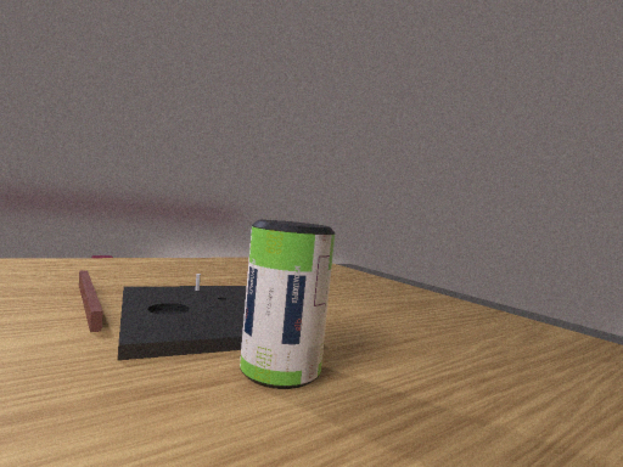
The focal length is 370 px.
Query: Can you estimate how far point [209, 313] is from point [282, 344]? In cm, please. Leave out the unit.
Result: 15.4
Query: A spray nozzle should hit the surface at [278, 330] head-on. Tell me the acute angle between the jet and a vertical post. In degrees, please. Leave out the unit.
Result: 90
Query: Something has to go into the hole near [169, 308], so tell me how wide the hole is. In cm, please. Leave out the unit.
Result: 4.2
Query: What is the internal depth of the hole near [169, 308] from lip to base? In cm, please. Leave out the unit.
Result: 0.8
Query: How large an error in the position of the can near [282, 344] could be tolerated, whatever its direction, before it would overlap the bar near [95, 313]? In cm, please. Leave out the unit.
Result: 14.7
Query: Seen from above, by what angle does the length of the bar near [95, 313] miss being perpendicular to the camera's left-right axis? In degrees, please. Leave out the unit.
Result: 35
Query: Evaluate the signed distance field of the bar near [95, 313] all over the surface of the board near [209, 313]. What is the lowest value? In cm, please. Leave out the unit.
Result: 1.5
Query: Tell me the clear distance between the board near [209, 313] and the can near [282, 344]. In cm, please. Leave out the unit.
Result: 1.6
